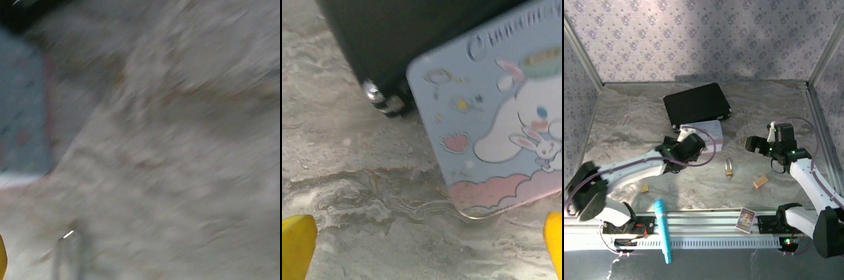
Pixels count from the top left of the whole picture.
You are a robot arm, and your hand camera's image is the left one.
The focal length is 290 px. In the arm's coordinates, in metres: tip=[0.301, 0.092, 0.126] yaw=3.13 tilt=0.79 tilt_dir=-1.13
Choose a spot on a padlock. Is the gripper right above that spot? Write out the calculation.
Padlock: pixel (66, 273)
Spot straight below the gripper: (214, 225)
Gap right in the picture: about -0.122 m
Gap up in the picture: about -0.040 m
Picture right, in the arm's axes = (cos(yaw), sin(yaw)) = (cos(3.13), sin(3.13)) = (-1.000, 0.012)
Picture up, in the arm's axes = (-sin(yaw), cos(yaw)) = (-0.012, -1.000)
Move = gap right * picture right + gap up * picture up = -0.122 * (-1.000, 0.012) + (-0.040) * (-0.012, -1.000) = (0.122, 0.039) m
New position = tip + move = (0.301, 0.092) + (0.122, 0.039) = (0.423, 0.131) m
Distance to move = sqrt(0.122^2 + 0.039^2) = 0.128 m
Lined up (within 0.02 m)? 0.128 >= 0.02, so no
